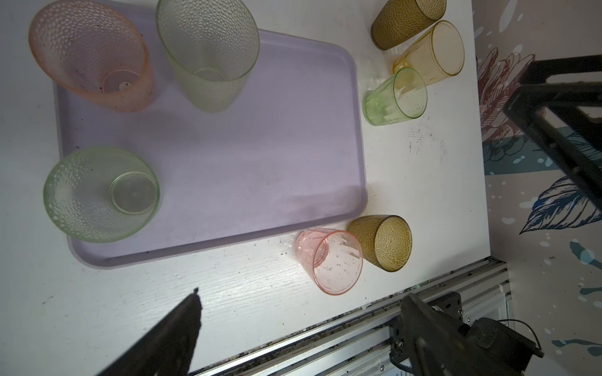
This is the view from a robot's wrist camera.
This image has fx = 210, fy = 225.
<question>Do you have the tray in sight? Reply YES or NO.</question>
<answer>YES</answer>
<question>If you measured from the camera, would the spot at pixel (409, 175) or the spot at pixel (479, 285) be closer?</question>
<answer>The spot at pixel (409, 175)</answer>
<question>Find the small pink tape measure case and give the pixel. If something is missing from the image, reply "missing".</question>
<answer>missing</answer>
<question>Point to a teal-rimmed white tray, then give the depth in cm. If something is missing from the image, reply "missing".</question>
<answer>missing</answer>
